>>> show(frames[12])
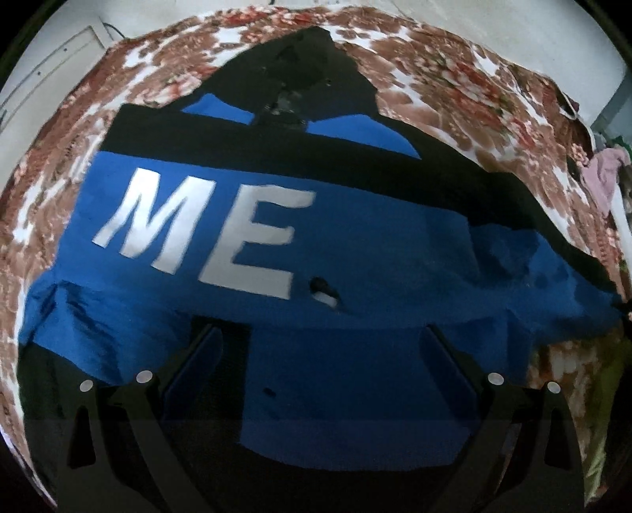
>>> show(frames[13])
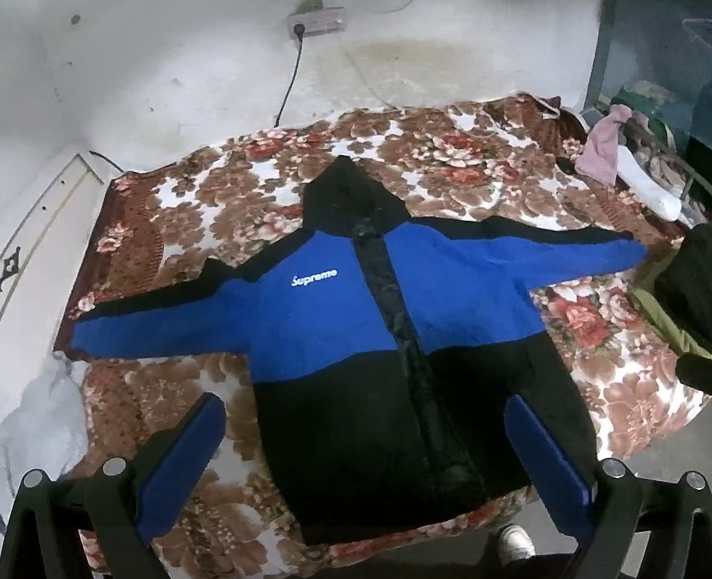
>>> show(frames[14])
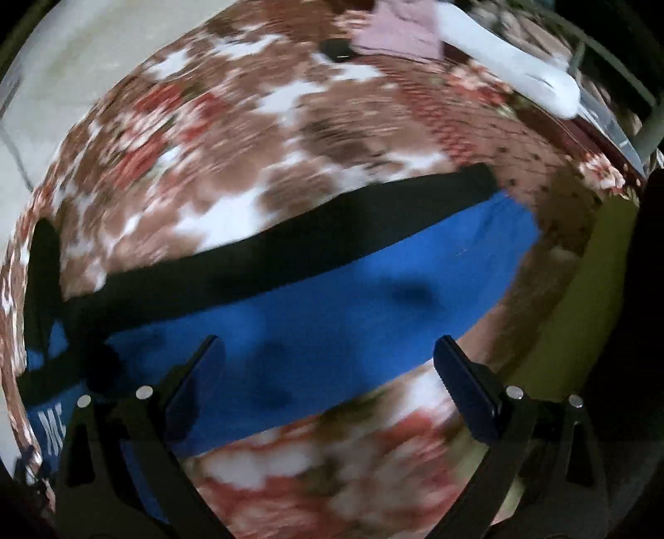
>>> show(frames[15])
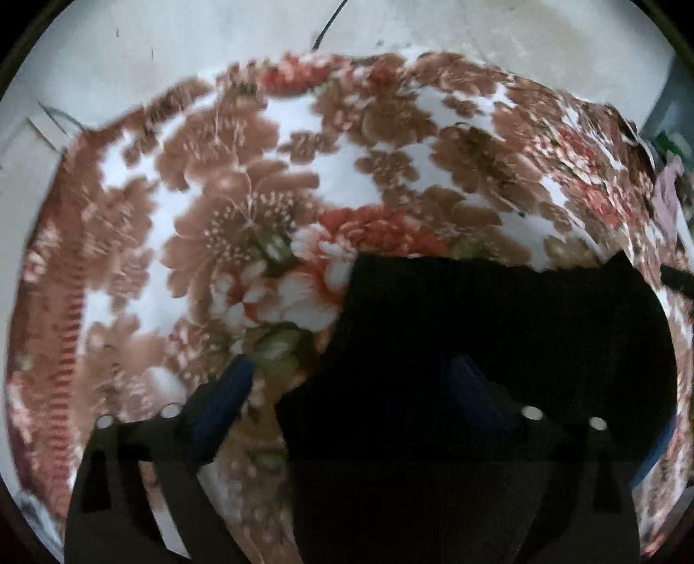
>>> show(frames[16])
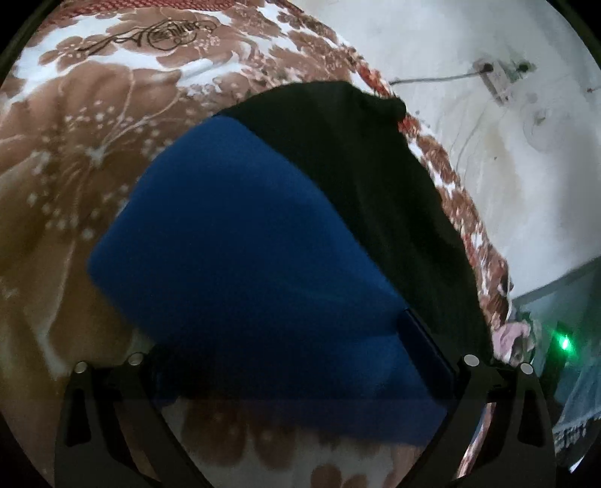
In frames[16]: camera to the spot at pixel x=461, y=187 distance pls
0.705 meters.
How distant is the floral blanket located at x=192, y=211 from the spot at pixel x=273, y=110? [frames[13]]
0.475 meters.
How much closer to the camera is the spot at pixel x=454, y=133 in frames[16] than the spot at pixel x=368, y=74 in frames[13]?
0.409 meters.
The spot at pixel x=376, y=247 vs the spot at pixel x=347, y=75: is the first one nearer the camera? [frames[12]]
Yep.
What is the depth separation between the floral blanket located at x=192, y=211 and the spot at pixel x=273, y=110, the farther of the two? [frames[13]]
0.147 meters.
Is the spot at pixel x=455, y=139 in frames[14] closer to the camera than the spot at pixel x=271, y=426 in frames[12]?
Nope.
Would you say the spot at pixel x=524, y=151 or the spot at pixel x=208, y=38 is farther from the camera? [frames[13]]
The spot at pixel x=524, y=151.
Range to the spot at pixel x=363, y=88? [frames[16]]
0.491 meters.
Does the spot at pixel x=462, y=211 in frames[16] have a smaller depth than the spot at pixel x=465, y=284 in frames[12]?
Nope.
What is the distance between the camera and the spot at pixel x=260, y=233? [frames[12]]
0.197 meters.
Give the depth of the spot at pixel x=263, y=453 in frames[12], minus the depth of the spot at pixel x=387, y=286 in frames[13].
-0.572 meters.
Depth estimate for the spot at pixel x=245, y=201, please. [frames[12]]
0.208 meters.
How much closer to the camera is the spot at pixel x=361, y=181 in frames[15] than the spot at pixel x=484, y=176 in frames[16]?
0.375 meters.
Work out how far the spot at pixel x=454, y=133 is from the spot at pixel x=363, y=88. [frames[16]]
0.417 meters.
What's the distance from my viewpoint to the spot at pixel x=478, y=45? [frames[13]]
0.982 meters.
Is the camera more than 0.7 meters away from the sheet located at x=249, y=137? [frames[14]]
Nope.
